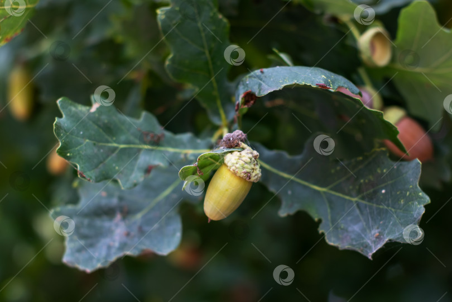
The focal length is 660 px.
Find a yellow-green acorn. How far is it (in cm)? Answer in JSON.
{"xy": [231, 182], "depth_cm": 21.5}
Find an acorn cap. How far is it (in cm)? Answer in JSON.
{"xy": [375, 47], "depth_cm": 28.1}
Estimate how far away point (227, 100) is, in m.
0.258
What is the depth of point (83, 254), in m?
0.252
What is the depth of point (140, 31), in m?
0.310
